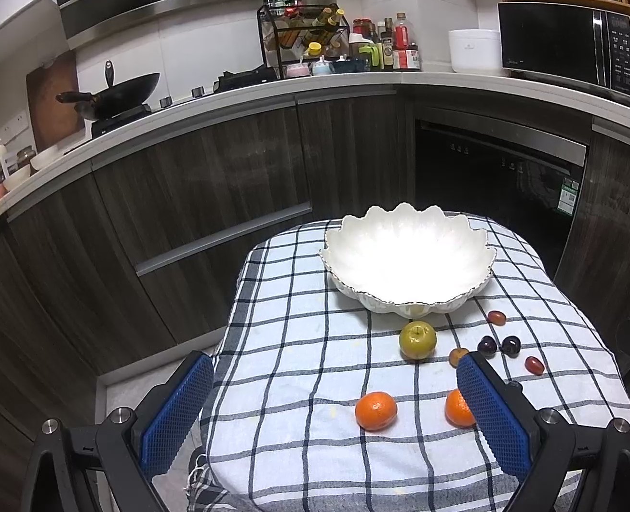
Which is at a greater distance from the camera, the pale countertop at 338,84 or the surface at 496,223?
the pale countertop at 338,84
Find the distance between the pale countertop at 338,84 and the surface at 176,177. Use centimeters.
51.8 centimeters
Tell which is farther away: the surface at 249,80 or the surface at 176,177.
the surface at 249,80
Could you estimate how far the surface at 515,405 is from the camera? Use centimeters.
6.4 centimeters
Q: distance between the surface at 496,223 and the surface at 263,338? Use centimeters.
54.7 centimeters
Estimate depth: the surface at 263,338. Use centimeters.
41.3 centimeters
Which of the surface at 113,281 and the surface at 549,178 is at the greater distance from the camera?
the surface at 113,281
